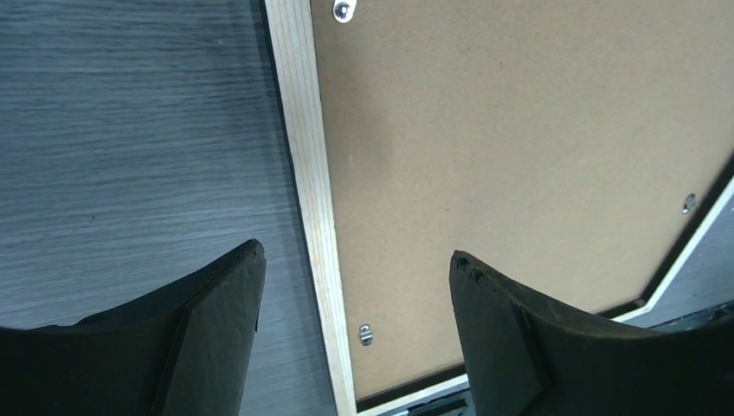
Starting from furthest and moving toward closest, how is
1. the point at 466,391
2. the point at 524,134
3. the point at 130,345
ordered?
the point at 466,391 → the point at 524,134 → the point at 130,345

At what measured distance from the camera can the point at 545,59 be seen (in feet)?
0.602

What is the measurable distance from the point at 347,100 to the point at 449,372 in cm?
26.9

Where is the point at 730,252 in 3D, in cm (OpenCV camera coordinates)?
(41.0, 4.9, 41.8)

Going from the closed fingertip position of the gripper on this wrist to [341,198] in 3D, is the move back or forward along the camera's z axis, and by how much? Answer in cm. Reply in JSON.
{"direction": "forward", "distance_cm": 3.6}

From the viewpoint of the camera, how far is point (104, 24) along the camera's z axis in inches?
4.80

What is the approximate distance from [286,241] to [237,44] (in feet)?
0.329

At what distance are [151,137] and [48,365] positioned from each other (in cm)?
11.9

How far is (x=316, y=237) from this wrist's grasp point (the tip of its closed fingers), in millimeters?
40

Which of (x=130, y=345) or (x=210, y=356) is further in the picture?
(x=210, y=356)

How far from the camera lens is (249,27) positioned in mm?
137

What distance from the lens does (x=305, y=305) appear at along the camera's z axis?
23.6 centimetres

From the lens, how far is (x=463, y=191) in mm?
212

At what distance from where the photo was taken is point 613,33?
18.9 centimetres

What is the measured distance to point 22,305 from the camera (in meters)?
0.171

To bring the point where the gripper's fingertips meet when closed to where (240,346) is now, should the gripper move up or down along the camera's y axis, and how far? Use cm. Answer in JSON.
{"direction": "down", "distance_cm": 2.4}

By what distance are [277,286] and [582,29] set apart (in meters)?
0.209

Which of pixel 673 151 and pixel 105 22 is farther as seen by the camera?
pixel 673 151

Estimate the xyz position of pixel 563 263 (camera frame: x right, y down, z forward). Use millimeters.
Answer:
(156, 43, 293)

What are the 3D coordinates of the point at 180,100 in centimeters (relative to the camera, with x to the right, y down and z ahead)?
(-7.2, -4.2, 14.3)

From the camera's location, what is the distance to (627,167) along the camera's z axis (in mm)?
253

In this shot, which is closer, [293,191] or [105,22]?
[105,22]

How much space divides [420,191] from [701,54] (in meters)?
0.186

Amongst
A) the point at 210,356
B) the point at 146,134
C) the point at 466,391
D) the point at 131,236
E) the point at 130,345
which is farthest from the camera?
the point at 466,391

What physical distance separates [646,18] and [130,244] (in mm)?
279

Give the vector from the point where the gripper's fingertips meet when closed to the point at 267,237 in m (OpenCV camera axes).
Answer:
(-0.048, -0.004, 0.046)

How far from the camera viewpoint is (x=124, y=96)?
0.446 ft
